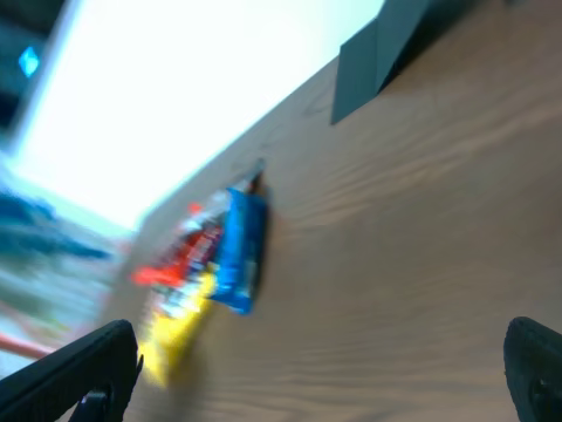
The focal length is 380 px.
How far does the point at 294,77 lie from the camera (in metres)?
0.709

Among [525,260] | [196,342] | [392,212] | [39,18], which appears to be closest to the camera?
[525,260]

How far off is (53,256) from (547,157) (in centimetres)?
129.0

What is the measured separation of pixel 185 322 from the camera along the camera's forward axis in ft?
1.636

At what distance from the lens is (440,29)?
41.6 centimetres

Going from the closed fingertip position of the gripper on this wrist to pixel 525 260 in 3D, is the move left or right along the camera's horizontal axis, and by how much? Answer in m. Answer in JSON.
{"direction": "right", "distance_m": 0.140}

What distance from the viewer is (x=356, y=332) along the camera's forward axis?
29.4 centimetres

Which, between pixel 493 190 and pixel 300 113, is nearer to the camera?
pixel 493 190

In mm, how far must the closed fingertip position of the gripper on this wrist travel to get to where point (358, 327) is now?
214

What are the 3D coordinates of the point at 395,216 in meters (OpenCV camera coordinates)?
(0.100, 0.005, 0.325)

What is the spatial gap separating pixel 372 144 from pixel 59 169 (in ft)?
3.487

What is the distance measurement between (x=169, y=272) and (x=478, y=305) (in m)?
0.440

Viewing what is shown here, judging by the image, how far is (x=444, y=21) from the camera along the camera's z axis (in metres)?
0.420

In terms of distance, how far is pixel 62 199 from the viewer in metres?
1.258

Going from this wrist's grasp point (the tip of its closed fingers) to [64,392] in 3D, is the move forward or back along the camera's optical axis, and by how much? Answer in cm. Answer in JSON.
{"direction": "back", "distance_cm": 2.1}

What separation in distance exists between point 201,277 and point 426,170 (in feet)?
1.063

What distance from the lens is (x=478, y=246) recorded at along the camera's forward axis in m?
0.248

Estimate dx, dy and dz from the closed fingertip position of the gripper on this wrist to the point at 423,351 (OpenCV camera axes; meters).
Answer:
(0.085, 0.058, 0.148)

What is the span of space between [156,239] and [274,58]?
18.28 inches

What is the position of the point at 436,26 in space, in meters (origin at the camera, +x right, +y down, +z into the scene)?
(0.183, -0.217, 0.429)

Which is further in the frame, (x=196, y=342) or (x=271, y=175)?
(x=271, y=175)

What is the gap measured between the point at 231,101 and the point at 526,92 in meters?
0.605

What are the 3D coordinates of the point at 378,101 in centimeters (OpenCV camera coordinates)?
(11.7, -13.1, 44.3)

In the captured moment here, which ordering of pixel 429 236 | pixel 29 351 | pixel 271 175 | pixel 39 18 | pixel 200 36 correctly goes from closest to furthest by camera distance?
pixel 429 236, pixel 271 175, pixel 200 36, pixel 39 18, pixel 29 351

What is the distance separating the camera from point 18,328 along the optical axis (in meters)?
1.085

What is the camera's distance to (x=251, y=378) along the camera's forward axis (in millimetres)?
367

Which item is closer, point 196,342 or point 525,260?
point 525,260
